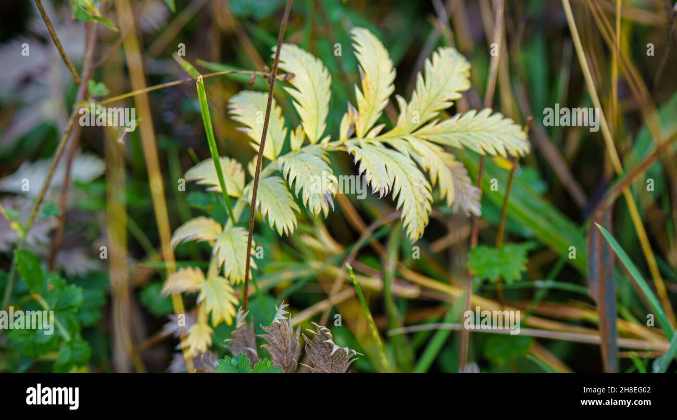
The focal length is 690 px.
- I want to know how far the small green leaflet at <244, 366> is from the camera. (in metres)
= 0.207
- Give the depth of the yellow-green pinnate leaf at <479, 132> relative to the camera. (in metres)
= 0.223
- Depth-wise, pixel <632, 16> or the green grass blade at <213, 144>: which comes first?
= green grass blade at <213, 144>
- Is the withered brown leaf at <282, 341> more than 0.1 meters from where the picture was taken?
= yes
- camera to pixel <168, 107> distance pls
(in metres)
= 0.325
